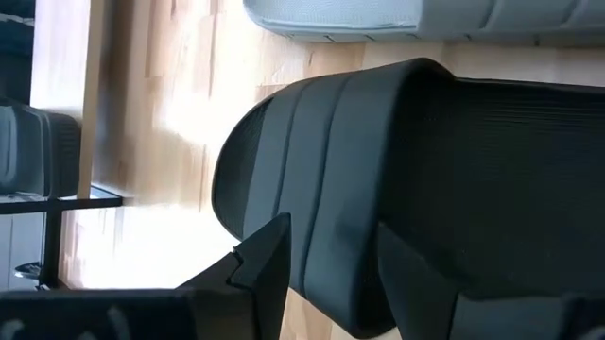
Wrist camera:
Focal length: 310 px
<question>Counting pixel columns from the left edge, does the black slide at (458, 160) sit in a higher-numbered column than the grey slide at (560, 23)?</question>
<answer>no</answer>
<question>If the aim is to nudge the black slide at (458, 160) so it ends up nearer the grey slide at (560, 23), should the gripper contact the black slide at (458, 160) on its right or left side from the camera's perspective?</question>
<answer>left</answer>
